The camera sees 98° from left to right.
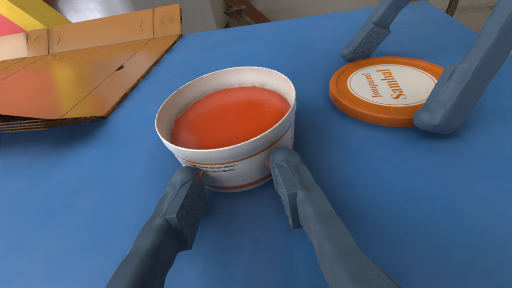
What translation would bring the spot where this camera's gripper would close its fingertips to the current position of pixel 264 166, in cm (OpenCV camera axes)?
(1.6, -0.7, -0.1)

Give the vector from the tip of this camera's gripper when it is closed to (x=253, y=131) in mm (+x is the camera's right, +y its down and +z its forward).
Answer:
(9, -29, 7)

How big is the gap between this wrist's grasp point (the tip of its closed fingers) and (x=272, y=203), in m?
0.026

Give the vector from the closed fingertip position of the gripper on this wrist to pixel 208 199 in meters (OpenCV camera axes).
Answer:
(-0.018, 0.013, 0.001)

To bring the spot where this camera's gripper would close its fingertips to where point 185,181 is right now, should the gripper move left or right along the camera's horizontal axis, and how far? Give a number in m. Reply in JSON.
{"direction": "left", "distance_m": 0.027}

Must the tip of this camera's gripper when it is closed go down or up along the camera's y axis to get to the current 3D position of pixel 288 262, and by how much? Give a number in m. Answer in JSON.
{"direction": "down", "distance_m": 0.038}

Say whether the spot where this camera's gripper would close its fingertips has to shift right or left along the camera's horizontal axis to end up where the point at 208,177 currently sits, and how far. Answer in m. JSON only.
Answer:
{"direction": "left", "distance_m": 0.018}

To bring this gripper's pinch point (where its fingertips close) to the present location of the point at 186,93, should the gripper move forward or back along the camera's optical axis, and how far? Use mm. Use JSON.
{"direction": "forward", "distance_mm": 39}

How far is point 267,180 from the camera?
0.146 metres

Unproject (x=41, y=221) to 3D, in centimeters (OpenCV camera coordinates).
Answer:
(-15.1, 5.5, 15.6)

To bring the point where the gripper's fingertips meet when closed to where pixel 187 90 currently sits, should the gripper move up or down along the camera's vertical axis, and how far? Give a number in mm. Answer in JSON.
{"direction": "up", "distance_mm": 63}

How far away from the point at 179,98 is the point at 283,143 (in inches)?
3.52

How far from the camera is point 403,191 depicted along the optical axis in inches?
5.01

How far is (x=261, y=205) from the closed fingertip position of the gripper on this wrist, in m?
0.022

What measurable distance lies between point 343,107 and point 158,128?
0.460ft

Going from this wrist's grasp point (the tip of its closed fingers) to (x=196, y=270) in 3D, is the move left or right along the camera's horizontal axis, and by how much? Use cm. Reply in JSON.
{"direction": "left", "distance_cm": 2.0}

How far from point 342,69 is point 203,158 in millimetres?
169

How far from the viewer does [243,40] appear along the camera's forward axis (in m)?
0.347

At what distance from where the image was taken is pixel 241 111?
0.158 metres

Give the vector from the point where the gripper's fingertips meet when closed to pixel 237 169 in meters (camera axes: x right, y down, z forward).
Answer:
(0.000, -0.006, -0.008)
